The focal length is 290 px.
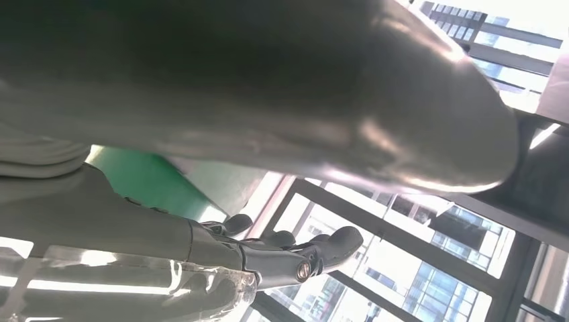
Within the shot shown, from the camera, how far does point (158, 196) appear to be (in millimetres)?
484
